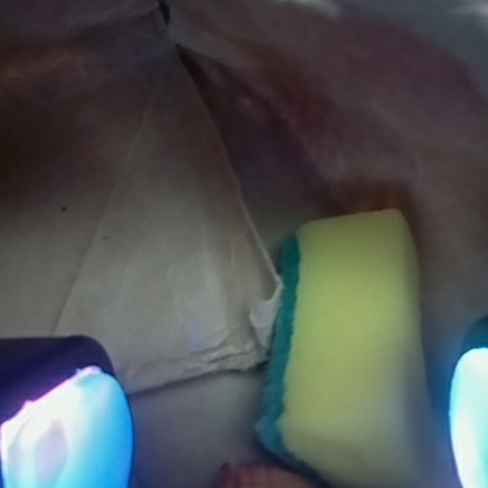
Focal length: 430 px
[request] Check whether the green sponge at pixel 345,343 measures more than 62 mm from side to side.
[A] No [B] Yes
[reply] A
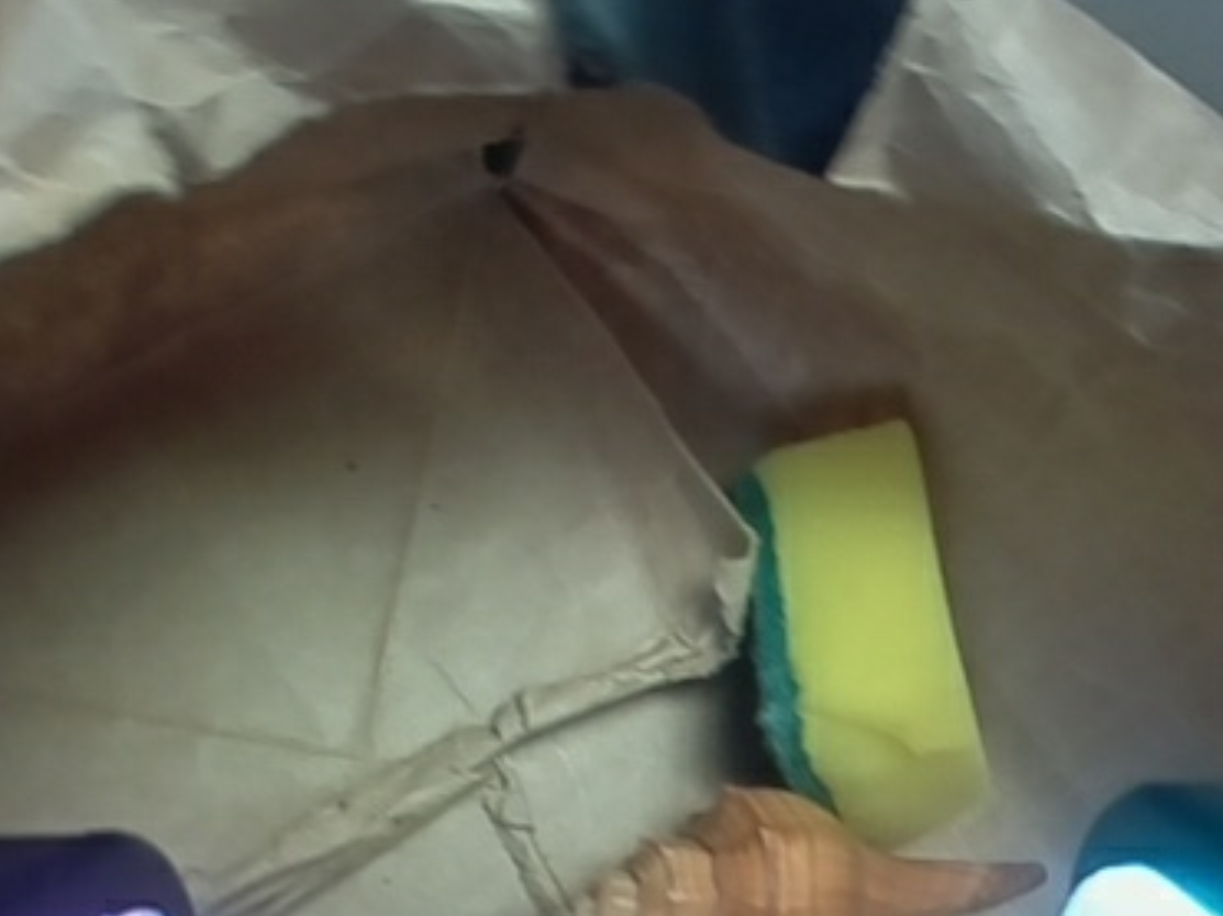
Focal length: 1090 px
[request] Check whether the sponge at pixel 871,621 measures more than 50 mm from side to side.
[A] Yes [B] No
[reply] B
